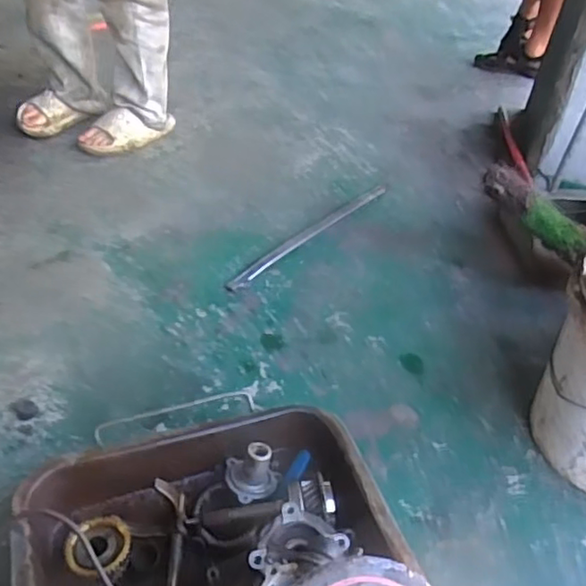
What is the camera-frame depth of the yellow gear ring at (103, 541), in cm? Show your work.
Opposite edges: (63, 546), (131, 546)
Real size parallel to the image plane ≈ 8.6 cm
Apparent size = 131 - 63 = 68 px
Focal length ≈ 620 px
Distance = focal length · real size / apparent size = 620 · 8.6 / 68 = 78.4 cm
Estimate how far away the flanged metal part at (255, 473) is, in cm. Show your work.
Opposite edges: (248, 445), (264, 499)
Real size parallel to the image plane ≈ 8.1 cm
Apparent size = √((264 - 248)² + (499 - 445)²) = 56 px
Distance = focal length · real size / apparent size = 620 · 8.1 / 56 = 89.7 cm
